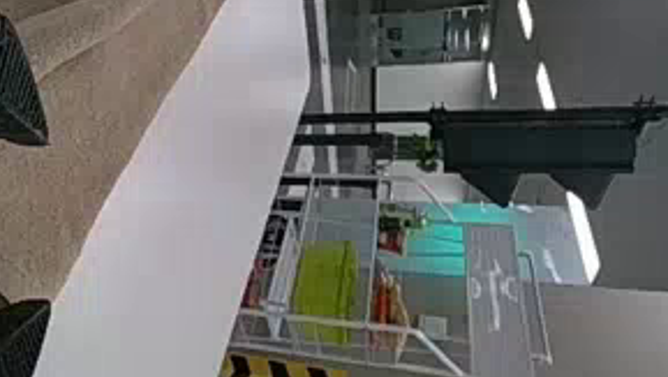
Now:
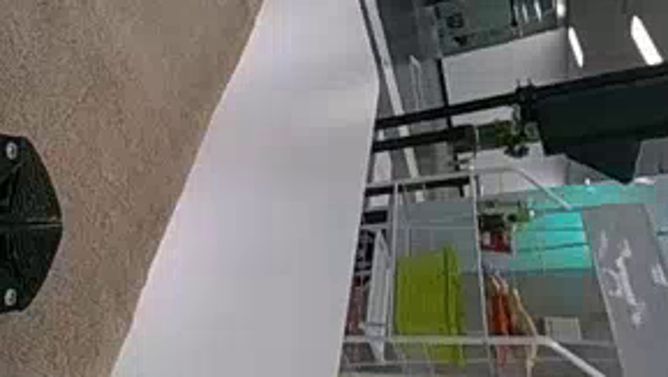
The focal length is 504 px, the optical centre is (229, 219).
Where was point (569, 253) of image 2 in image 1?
[449, 261]
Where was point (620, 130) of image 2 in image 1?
[506, 161]
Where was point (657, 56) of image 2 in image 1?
[552, 102]
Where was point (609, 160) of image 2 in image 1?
[493, 185]
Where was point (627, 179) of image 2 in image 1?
[504, 204]
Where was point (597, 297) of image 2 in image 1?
[464, 301]
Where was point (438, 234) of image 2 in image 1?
[343, 229]
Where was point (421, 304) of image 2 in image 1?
[318, 288]
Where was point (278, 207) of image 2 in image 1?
[205, 177]
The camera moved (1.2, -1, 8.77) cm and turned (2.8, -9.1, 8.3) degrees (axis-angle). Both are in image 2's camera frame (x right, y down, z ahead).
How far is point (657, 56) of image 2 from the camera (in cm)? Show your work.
Match in image 1: (552, 102)
Lens distortion: small
Corrected for the turn = (552, 102) rotated by (-2.8, 9.1, -8.3) degrees = (651, 59)
Shift in x = 651 - 657 = -6 px, too small to triangulate
Depth by eye: about 532.1 cm
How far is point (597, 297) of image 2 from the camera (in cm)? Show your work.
Match in image 1: (464, 301)
Lens distortion: small
Corrected for the turn = (464, 301) rotated by (-2.8, 9.1, -8.3) degrees = (585, 291)
Shift in x = 585 - 597 = -12 px
Pixels from centre = 585 - 229 = 356 px
Depth = (focal length * move right - pixels from centre * move ahead) / shift = (504 * 1.2 - 356 * 8.77) / (-12) = (604.8 - 3122.12) / (-12) = -2517.32 / (-12) = 209.8 cm
